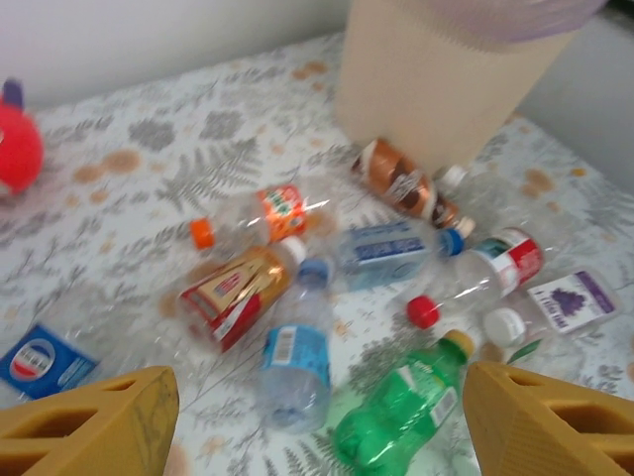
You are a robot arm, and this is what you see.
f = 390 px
As the camera sees it, on which side, left or right, is the crushed green bottle located at x=377, y=438 free to be touched without a sideways swipe also catching the white cap located at x=505, y=327?
1) right 2) left

2)

If a vertical crop line were drawn between the crushed green bottle located at x=377, y=438 and the white cap located at x=505, y=327, which side, left or right, should you keep to retain the crushed green bottle located at x=377, y=438?
1) right 2) left

2)

